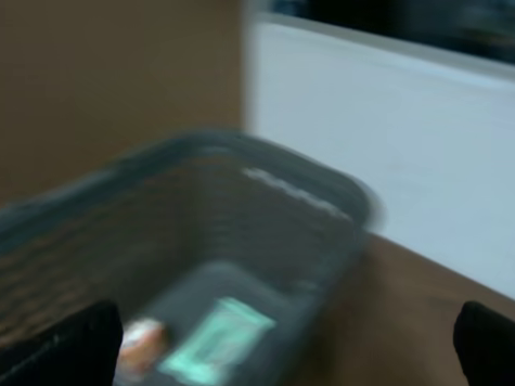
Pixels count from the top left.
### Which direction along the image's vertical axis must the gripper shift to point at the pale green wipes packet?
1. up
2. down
2

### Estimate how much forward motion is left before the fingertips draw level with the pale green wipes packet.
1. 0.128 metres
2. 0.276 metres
2

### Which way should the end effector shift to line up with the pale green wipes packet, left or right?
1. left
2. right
1

